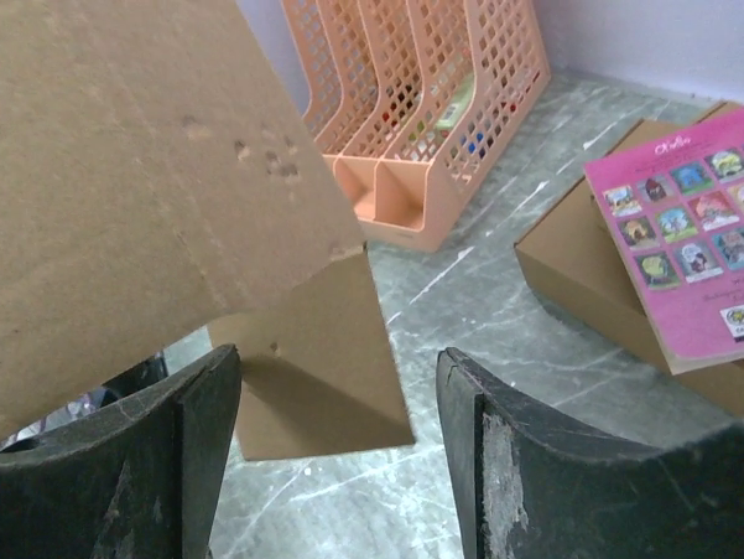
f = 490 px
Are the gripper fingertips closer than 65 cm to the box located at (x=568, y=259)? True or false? True.
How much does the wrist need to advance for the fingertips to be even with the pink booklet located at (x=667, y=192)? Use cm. 20.7
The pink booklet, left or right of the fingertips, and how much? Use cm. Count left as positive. -23.6
